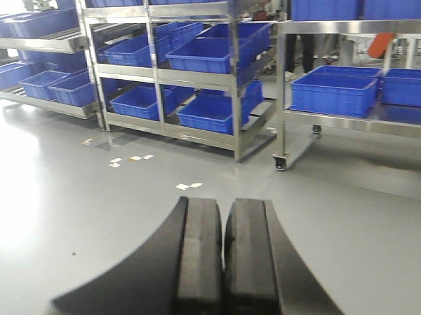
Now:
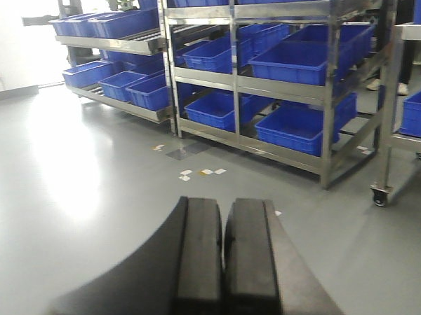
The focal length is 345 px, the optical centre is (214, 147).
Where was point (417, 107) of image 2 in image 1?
[301, 87]
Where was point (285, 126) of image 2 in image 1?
[204, 113]
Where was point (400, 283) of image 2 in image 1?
[292, 223]
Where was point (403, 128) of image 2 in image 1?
[293, 105]
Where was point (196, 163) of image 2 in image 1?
[125, 152]
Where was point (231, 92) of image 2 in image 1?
[153, 84]
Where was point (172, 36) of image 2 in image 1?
[93, 35]
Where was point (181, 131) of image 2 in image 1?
[109, 125]
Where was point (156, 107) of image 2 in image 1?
[81, 103]
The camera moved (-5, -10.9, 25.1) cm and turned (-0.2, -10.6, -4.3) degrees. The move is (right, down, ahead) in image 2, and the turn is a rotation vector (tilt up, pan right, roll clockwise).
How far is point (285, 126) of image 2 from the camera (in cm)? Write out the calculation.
Match in image 1: (204, 113)
Lens distortion: small
Corrected for the turn = (204, 113) rotated by (0.2, 10.6, 4.3) degrees = (271, 113)
Disparity in x = 271 - 285 = -14 px
Pixels from centre = 271 - 214 = 57 px
Depth = (focal length × move right - pixels from centre × move ahead) / disparity = (345 × (-5) - 57 × 25.1) / (-14) = (-1725 - 1430.7) / (-14) = -3155.7 / (-14) = 225.4 cm
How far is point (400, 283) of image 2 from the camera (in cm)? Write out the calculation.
Match in image 1: (292, 223)
Lens distortion: small
Corrected for the turn = (292, 223) rotated by (0.2, 10.6, 4.3) degrees = (356, 235)
Disparity in y = 235 - 283 = -48 px
Pixels from centre = 235 - 147 = 88 px
Depth = (focal length × move down - pixels from centre × move ahead) / disparity = (345 × (-10.9) - 88 × 25.1) / (-48) = (-3760.5 - 2208.8) / (-48) = -5969.3 / (-48) = 124.4 cm
